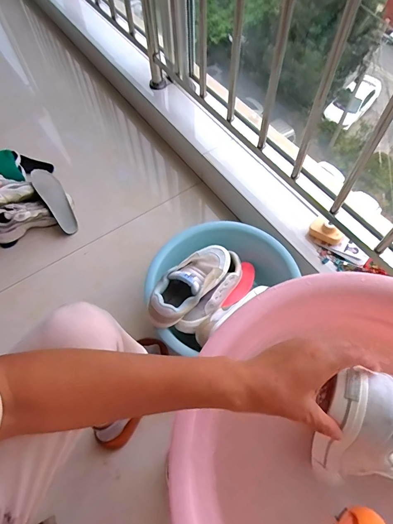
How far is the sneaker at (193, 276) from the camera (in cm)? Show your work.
Edges: (151, 320), (224, 248)
Physical span across the view ≈ 23.6 cm
Span in pixels = √((224 − 151)² + (320 − 248)²) = 103 px
Focal length ≈ 330 px
Distance = focal length × physical span / span in pixels = 330 × 23.6 / 103 = 75.6 cm
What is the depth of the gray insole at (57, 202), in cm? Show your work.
Edges: (34, 169), (77, 231)
Physical span across the view ≈ 22.7 cm
Span in pixels = √((77 − 34)² + (231 − 169)²) = 75 px
Distance = focal length × physical span / span in pixels = 330 × 22.7 / 75 = 99.9 cm
